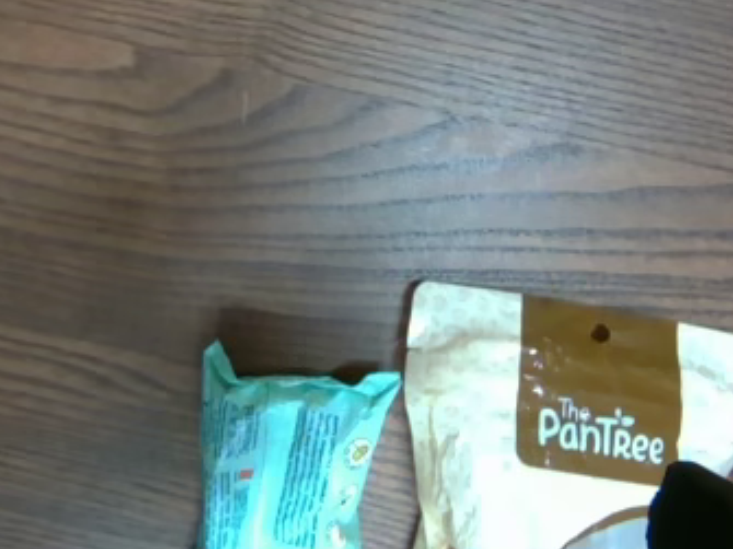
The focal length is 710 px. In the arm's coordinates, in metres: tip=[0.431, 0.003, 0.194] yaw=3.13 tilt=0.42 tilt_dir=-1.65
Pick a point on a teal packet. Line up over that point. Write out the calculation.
Teal packet: pixel (289, 427)
Spot straight below the gripper: (290, 305)
Gap right in the picture ≈ 0.000 m
Gap up in the picture ≈ -0.042 m
Picture right, in the arm's axes = (cos(yaw), sin(yaw)) = (cos(3.13), sin(3.13)) = (-1.000, 0.012)
Picture up, in the arm's axes = (-sin(yaw), cos(yaw)) = (-0.012, -1.000)
Move = gap right × picture right + gap up × picture up = 0.000 × (-1.000, 0.012) + (-0.042) × (-0.012, -1.000) = (0.001, 0.042) m
Target = tip + move = (0.431, 0.003) + (0.001, 0.042) = (0.432, 0.045) m
Length of the move = √(0.001² + 0.042²) = 0.042 m
Already lined up (within 0.02 m)? 0.042 ≥ 0.02, so no
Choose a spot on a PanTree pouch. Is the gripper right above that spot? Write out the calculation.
PanTree pouch: pixel (565, 394)
Spot straight below the gripper: (290, 305)
Gap right in the picture ≈ 0.106 m
Gap up in the picture ≈ -0.031 m
Picture right, in the arm's axes = (cos(yaw), sin(yaw)) = (cos(3.13), sin(3.13)) = (-1.000, 0.012)
Picture up, in the arm's axes = (-sin(yaw), cos(yaw)) = (-0.012, -1.000)
Move = gap right × picture right + gap up × picture up = 0.106 × (-1.000, 0.012) + (-0.031) × (-0.012, -1.000) = (-0.106, 0.032) m
Target = tip + move = (0.431, 0.003) + (-0.106, 0.032) = (0.325, 0.035) m
Length of the move = √((-0.106)² + 0.032²) = 0.111 m
Lined up (within 0.02 m)? 0.111 ≥ 0.02, so no
